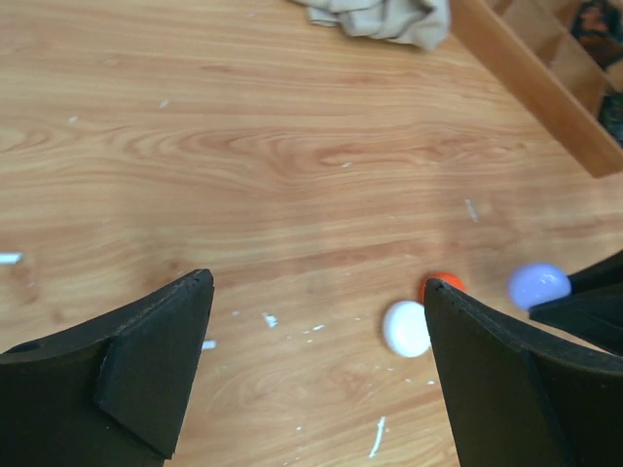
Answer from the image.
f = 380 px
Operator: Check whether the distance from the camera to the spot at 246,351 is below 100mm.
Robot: no
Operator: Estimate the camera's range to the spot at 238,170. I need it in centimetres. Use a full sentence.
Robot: From the viewpoint of this photo, the spot at 238,170 is 31.5cm away.
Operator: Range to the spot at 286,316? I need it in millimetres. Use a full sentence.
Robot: Measured from the camera, the spot at 286,316 is 308mm away.
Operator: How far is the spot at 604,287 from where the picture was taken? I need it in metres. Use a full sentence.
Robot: The depth of the spot at 604,287 is 0.314m.
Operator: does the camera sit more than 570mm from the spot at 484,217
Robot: no
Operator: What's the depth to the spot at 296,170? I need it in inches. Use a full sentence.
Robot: The spot at 296,170 is at a depth of 13.3in.
